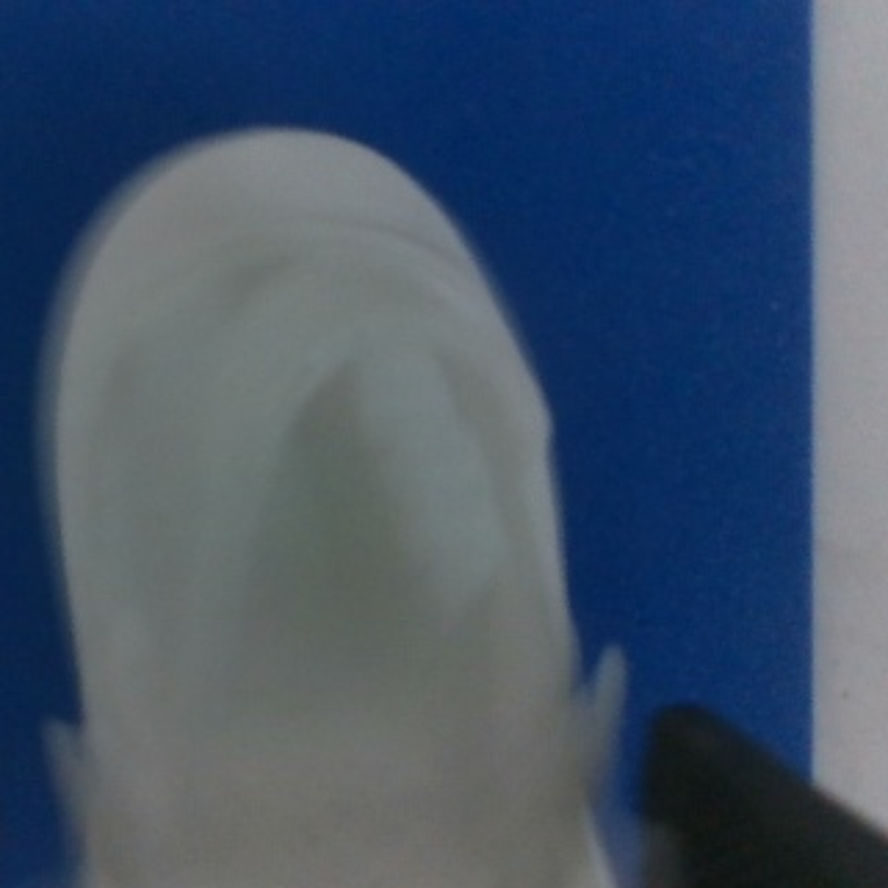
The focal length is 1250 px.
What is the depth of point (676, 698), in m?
0.141
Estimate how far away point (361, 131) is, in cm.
13.0
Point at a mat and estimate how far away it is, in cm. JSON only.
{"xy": [681, 278], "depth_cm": 12.9}
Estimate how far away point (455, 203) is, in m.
0.130
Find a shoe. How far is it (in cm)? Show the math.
Position in the image: (322, 526)
Edge pixels: (62, 569), (562, 560)
Apparent size = √((562 - 62)² + (569 - 560)²) = 500 px
True size ≈ 5.7 cm
Distance from the camera = focal length · true size / apparent size = 1250 · 5.7 / 500 = 14.2 cm
